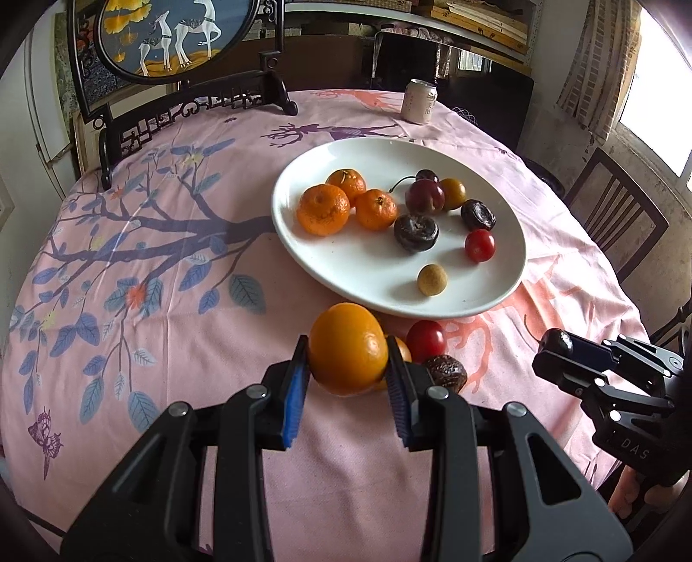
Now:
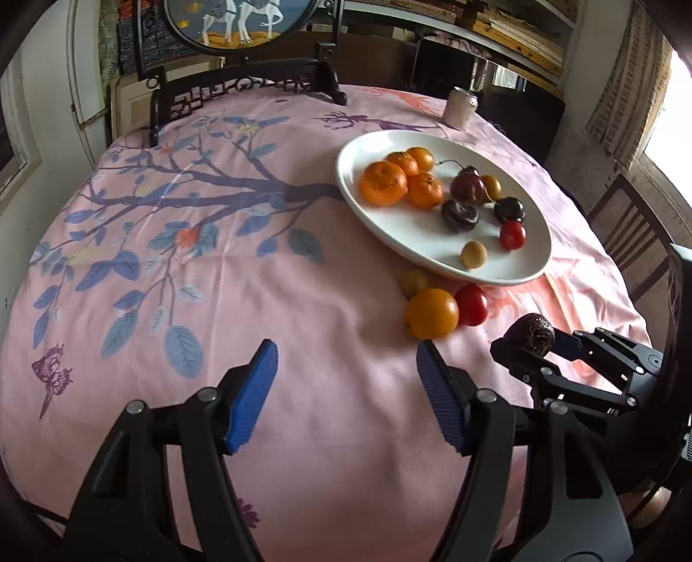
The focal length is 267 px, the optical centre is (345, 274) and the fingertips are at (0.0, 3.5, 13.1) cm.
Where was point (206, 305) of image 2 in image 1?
[159, 368]
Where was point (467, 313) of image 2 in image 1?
[420, 351]
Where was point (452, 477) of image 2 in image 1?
[414, 522]
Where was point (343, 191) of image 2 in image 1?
[276, 230]
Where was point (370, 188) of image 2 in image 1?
[307, 219]
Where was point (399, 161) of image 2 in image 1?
[342, 182]
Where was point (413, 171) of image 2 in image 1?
[360, 189]
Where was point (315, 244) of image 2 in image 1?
[256, 291]
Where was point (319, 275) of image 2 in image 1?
[261, 326]
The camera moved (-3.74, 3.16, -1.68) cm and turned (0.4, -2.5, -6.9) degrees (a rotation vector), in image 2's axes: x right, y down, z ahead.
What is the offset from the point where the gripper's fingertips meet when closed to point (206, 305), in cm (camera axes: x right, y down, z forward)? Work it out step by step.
In image 1: (159, 368)
Lens distortion: too large to triangulate
Depth by eye ≈ 17.3 cm
Right of the camera ≈ -10.0 cm
Down from the camera ≈ 2.3 cm
Offset = (right, down, depth) − fingertips = (-10.0, 2.3, 17.3) − (0.0, 3.5, 13.1) = (-10.0, -1.2, 4.2) cm
Between the fingers? no
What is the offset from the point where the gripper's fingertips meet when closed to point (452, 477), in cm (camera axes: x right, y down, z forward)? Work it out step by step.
In image 1: (414, 522)
Lens distortion: too large to triangulate
Depth by eye ≈ 12.0 cm
Right of the camera ≈ 6.7 cm
Down from the camera ≈ 12.8 cm
Offset = (right, down, depth) − fingertips = (6.7, 12.8, 12.0) − (0.0, 3.5, 13.1) = (6.7, 9.3, -1.1) cm
Between the fingers? no
